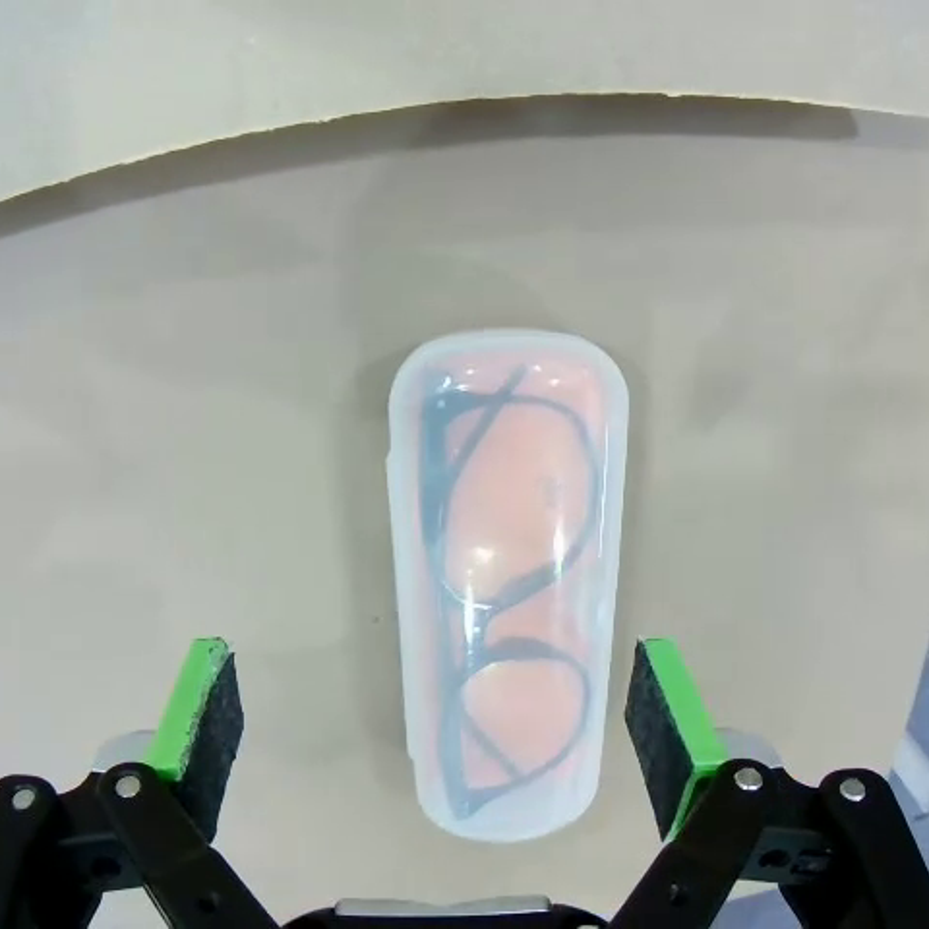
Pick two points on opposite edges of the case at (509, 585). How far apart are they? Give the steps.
True size ≈ 6.9 cm
Edge pixels: (395, 585), (616, 585)
Apparent size = 616 - 395 = 221 px
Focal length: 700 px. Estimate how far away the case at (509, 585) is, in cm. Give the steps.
Depth = focal length * true size / apparent size = 700 * 6.9 / 221 = 21.9 cm
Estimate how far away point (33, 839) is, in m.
0.07
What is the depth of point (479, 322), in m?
0.19
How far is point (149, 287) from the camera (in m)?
0.18
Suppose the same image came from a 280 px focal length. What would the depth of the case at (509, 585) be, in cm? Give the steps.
Depth = focal length * true size / apparent size = 280 * 6.9 / 221 = 8.7 cm
